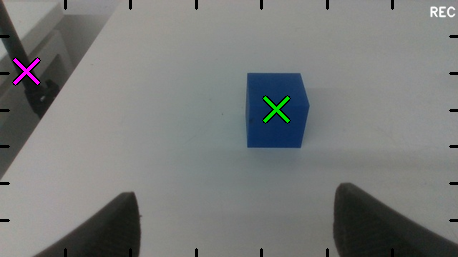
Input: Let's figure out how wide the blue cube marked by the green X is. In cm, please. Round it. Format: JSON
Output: {"estimate_cm": 5}
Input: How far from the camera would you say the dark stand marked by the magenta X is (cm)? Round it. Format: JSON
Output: {"estimate_cm": 43}
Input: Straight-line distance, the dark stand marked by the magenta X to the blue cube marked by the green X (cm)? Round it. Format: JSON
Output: {"estimate_cm": 36}
